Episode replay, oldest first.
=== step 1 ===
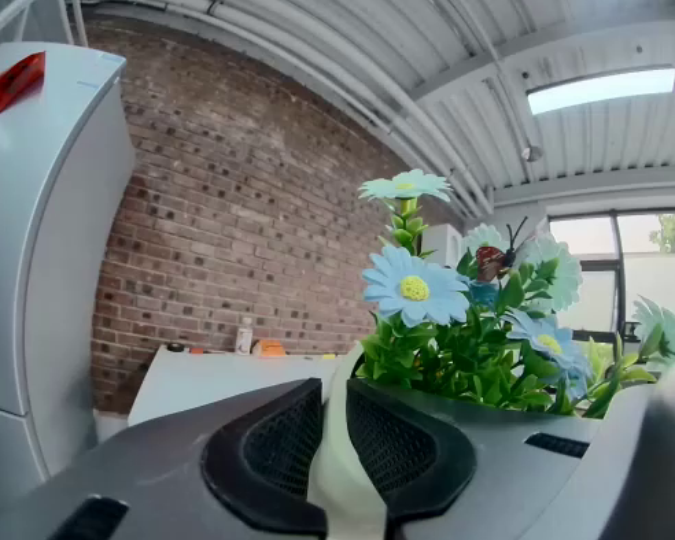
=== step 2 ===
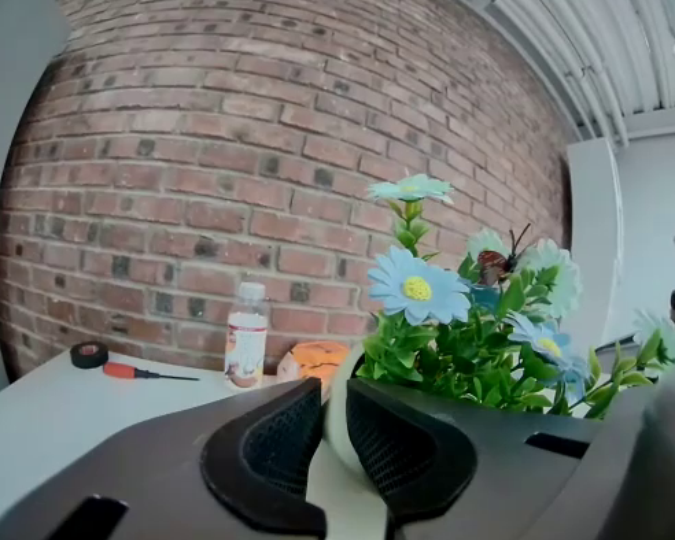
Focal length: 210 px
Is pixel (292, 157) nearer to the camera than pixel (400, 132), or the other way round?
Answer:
Pixel (292, 157)
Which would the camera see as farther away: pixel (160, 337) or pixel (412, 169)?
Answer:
Pixel (412, 169)
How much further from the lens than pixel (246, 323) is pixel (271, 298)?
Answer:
103 mm
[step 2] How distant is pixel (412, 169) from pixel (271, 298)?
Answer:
434 mm
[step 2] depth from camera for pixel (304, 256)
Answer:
399 mm
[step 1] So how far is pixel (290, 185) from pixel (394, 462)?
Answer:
1256 mm
